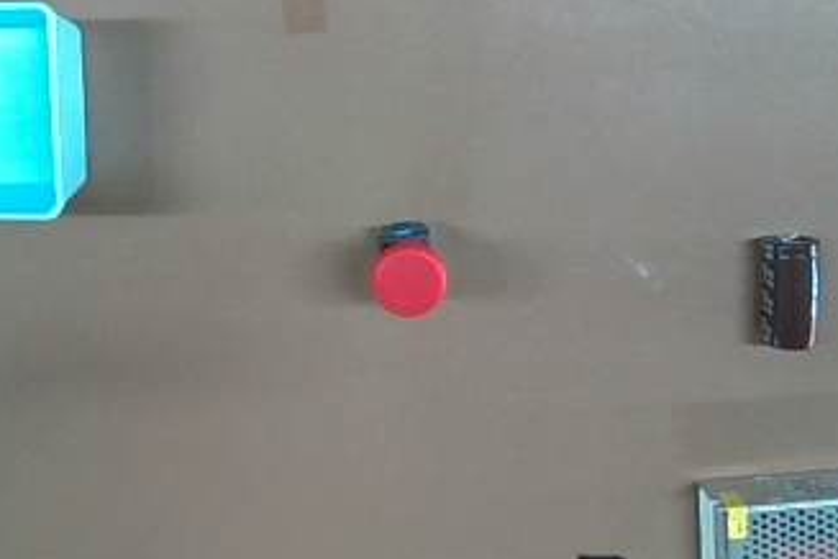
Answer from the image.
gripper opening for the red cap = 3.7 centimeters
depth reading for the red cap = 50.1 centimeters
